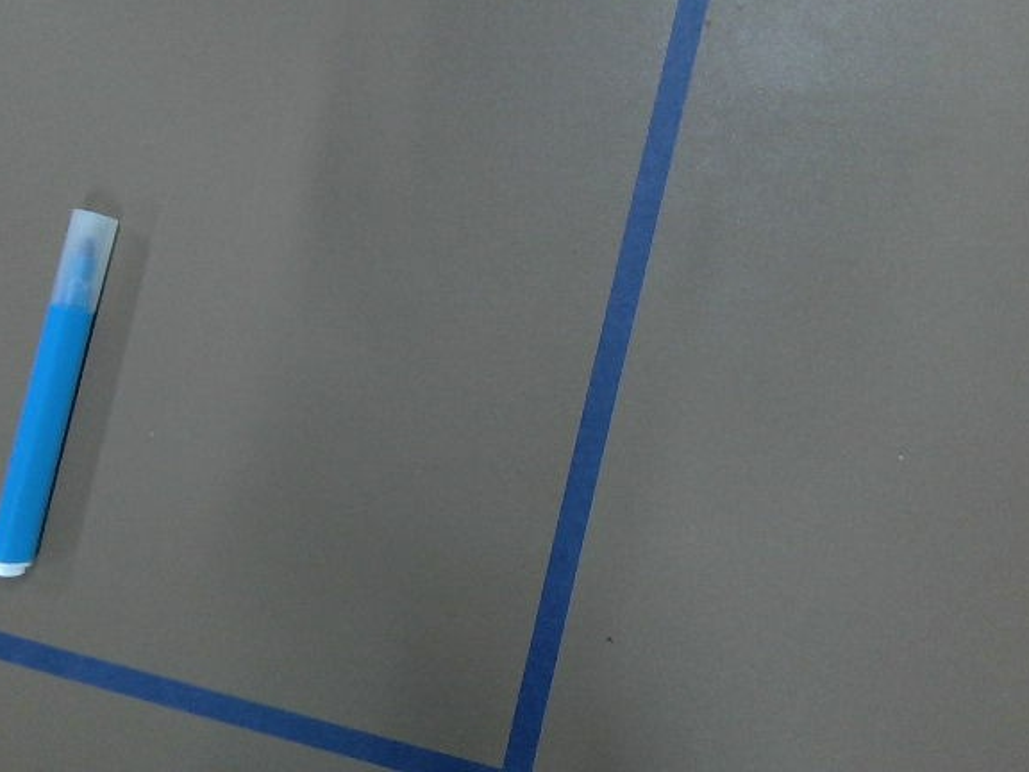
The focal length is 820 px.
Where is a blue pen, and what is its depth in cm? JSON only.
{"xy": [15, 540], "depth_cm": 29.1}
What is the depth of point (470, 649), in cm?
28.5
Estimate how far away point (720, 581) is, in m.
0.278
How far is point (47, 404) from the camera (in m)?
0.292
